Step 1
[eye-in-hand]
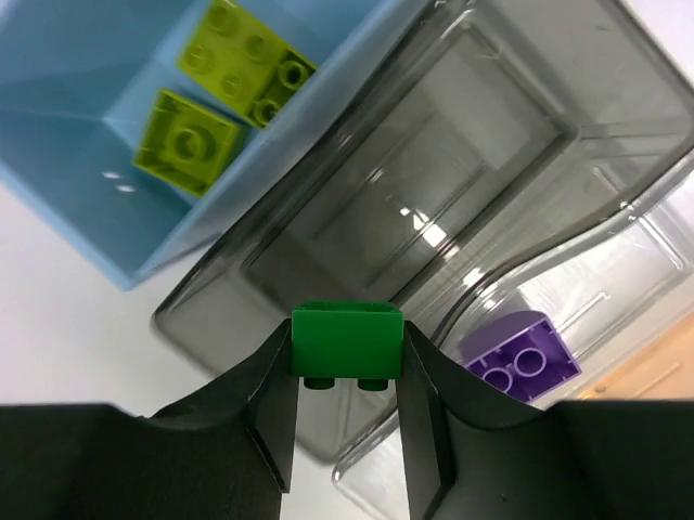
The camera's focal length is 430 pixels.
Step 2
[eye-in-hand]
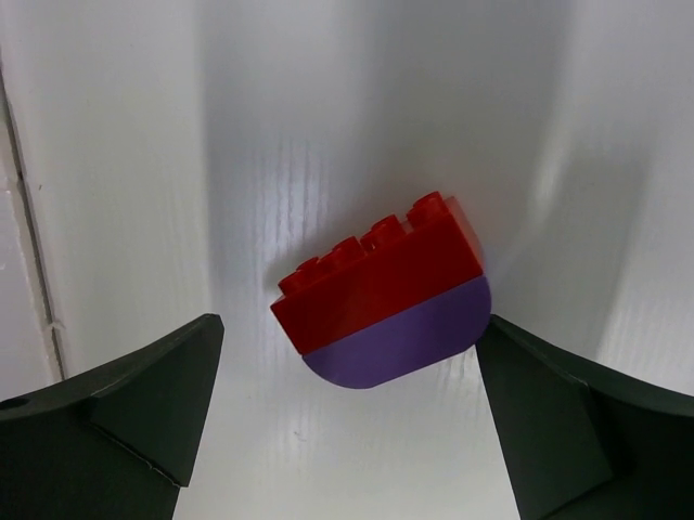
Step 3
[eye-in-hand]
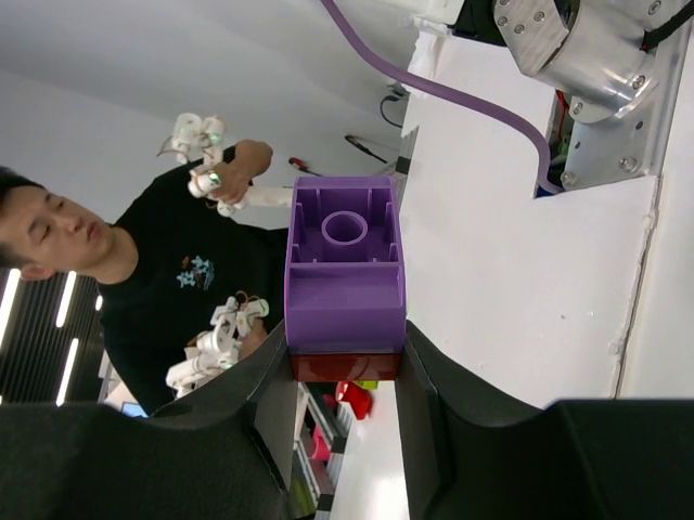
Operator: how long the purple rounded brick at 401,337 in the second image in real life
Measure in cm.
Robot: Probably 5.5 centimeters.
